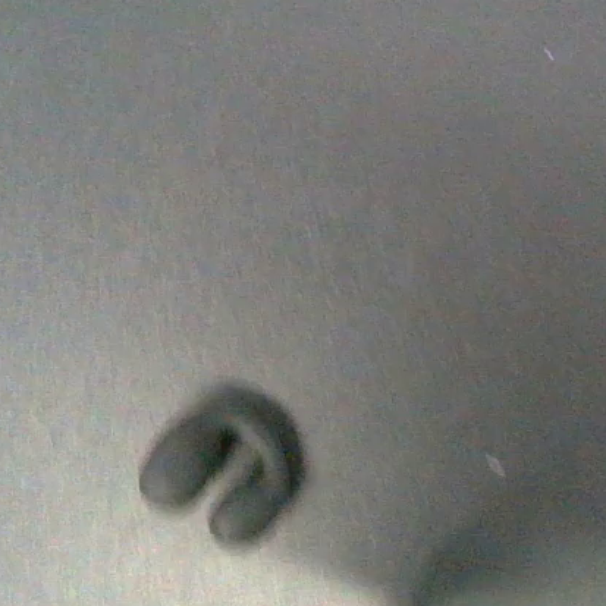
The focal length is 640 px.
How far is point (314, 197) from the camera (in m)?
0.126
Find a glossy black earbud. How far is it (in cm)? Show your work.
Pixel: (236, 421)
Endpoints: (168, 426), (292, 498)
Apparent span = sqrt((292 - 168)^2 + (498 - 426)^2) = 143 px
Physical span: about 2.9 cm
Depth = focal length * physical span / apparent span = 640 * 2.9 / 143 = 13.0 cm
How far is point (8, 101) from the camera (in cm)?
13.3
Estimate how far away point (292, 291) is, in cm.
12.5
